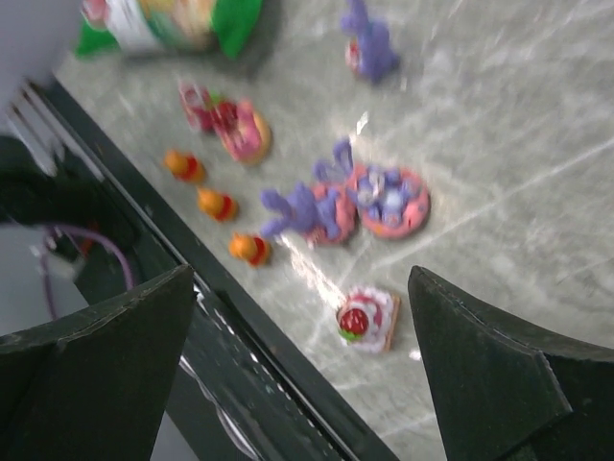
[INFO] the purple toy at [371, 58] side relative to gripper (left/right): Right.
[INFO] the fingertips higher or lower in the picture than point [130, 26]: Lower.
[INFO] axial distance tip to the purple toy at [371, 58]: 25.1 centimetres.
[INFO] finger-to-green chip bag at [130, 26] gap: 42.9 centimetres.
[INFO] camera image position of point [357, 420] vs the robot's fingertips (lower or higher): Lower.
